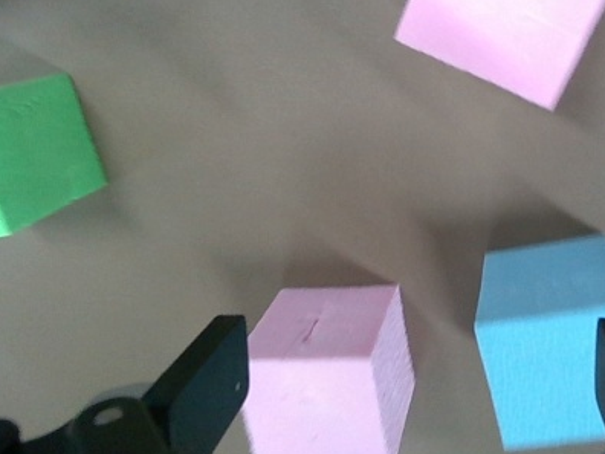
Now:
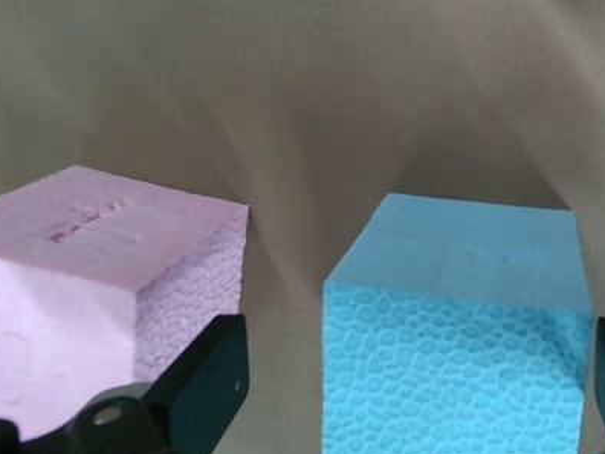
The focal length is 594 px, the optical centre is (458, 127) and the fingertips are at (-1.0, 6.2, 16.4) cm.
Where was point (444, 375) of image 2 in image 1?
[555, 362]
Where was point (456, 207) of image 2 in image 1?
[530, 253]
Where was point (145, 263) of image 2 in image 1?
[364, 340]
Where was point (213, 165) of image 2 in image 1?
[366, 265]
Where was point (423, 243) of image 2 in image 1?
[520, 286]
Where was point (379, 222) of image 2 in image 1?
[488, 278]
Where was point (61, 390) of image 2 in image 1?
[341, 424]
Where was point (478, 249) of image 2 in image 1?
[553, 281]
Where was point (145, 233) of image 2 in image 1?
[351, 321]
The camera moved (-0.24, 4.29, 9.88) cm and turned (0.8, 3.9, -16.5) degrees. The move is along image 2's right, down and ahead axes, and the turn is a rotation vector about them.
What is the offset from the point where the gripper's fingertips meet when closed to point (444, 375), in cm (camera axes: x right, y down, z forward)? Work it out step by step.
In image 1: (555, 362)
Lens distortion: small
Without the rotation = (555, 362) rotated by (-0.8, -3.9, 16.5) degrees = (443, 383)
Shift in y = 383 - 375 = 8 px, too small to triangulate
Depth ~ 13.0 cm
Right of the camera = (x - centre x) * depth / focal length = (444 - 458) * 13.0 / 594 = -0.3 cm
Down from the camera = (y - centre y) * depth / focal length = (375 - 127) * 13.0 / 594 = 5.4 cm
From the fingertips = (right, down, depth) - fingertips = (-0.3, 5.4, 13.0) - (-1.0, 6.2, 16.4) = (0.7, -0.8, -3.4) cm
Is that point where the fingertips would close? maybe
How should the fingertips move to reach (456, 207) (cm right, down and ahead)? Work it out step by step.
In image 1: (530, 253)
Lens distortion: small
Without the rotation = (530, 253) rotated by (-0.8, -3.9, 16.5) degrees = (450, 271)
Shift in y = 271 - 207 = 64 px
Pixels from centre = 271 - 127 = 144 px
Depth = (focal length * move down - pixels from centre * move ahead) / shift = (594 * 4.29 - 144 * 9.88) / 64 = (2548.26 - 1422.72) / 64 = 1125.54 / 64 = 17.6 cm
Right of the camera = (x - centre x) * depth / focal length = (456 - 458) * 17.6 / 594 = -0.1 cm
Down from the camera = (y - centre y) * depth / focal length = (207 - 127) * 17.6 / 594 = 2.4 cm
From the fingertips = (right, down, depth) - fingertips = (-0.1, 2.4, 17.6) - (-1.0, 6.2, 16.4) = (0.9, -3.8, 1.2) cm
Is that point where the fingertips would close? no
